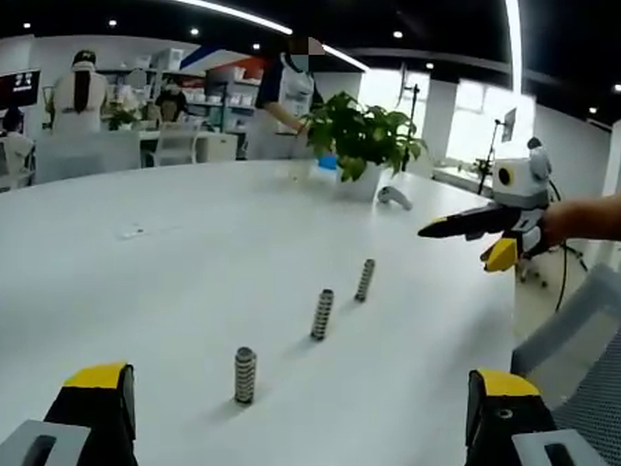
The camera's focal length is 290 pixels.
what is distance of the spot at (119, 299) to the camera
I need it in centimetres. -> 28.0 cm
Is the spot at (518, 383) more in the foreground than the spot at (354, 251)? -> Yes
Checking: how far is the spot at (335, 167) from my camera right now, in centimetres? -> 142.5 cm
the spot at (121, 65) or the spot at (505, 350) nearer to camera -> The spot at (505, 350)
